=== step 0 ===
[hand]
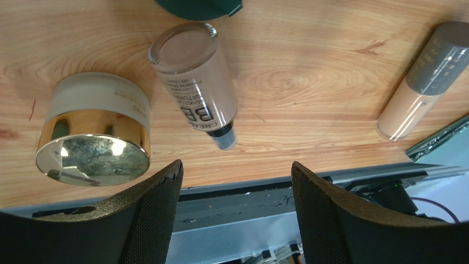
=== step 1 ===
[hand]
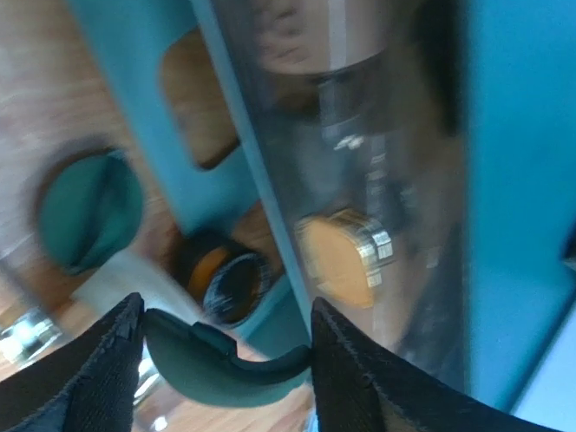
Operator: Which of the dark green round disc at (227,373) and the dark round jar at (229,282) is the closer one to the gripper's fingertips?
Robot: The dark green round disc
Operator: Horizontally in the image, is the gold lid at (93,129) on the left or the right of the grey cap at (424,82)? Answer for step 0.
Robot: Left
